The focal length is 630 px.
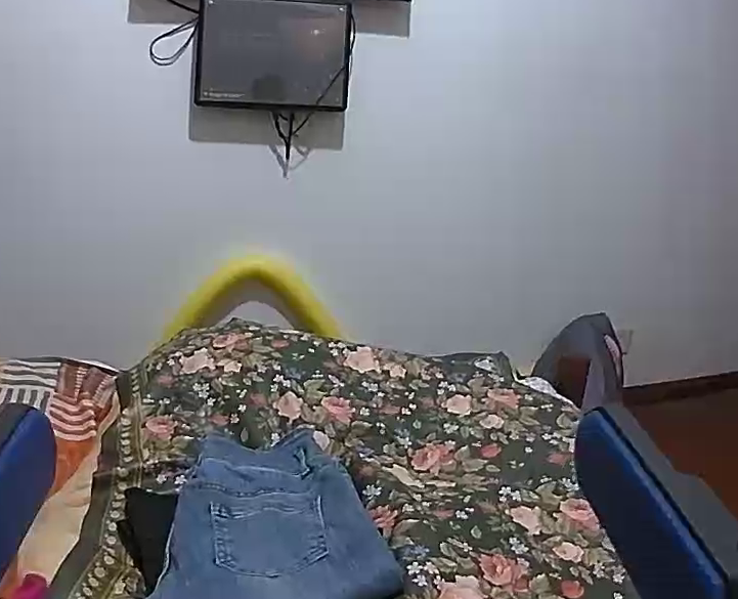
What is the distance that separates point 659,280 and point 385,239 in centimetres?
103.0

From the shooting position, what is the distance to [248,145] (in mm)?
1633

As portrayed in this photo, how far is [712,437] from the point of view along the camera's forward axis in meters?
1.957

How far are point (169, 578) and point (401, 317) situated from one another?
1.405 metres

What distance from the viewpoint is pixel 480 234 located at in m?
1.855

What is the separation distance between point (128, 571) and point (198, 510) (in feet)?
0.344

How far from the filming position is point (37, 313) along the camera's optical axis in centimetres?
162.7

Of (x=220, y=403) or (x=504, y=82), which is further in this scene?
(x=504, y=82)

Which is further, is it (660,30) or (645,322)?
(645,322)

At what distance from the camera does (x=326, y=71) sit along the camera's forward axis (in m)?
1.547

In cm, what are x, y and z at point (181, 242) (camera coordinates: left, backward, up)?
(51.3, -166.8, 15.3)

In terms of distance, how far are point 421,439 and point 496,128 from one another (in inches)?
46.05

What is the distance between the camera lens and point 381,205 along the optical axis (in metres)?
1.763

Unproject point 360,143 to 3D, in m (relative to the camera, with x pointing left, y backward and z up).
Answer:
(0.020, -1.697, 0.428)

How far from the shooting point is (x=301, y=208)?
1715mm

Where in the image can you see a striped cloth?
(27,391)

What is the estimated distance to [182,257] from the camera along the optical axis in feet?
5.515

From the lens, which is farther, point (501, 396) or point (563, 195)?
point (563, 195)
